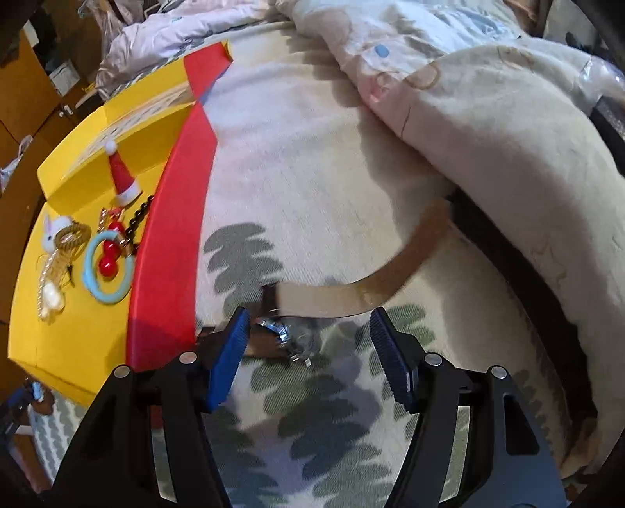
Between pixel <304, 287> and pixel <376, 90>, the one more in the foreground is pixel <304, 287>.
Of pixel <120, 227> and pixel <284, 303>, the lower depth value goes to pixel <284, 303>.
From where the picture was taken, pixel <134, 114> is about 26.0 cm away.
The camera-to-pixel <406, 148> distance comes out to 18.8 cm.
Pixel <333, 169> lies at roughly 18.8 cm from the camera.
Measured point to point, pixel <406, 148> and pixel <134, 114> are 38.5 cm apart.
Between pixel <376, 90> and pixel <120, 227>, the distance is 26.6 cm.
